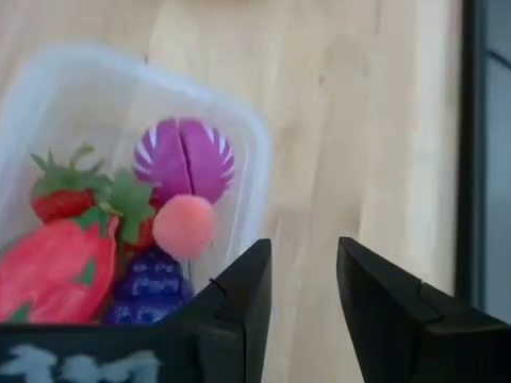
To fit around the pink ball at pixel column 186, row 226, the fingers should spread 3.0 centimetres.
Going straight from the big red fruit at pixel column 45, row 270 to the strawberry at pixel column 62, row 186 covers 4.1 centimetres.
In camera coordinates, the big red fruit at pixel column 45, row 270 has a depth of 13.6 centimetres.
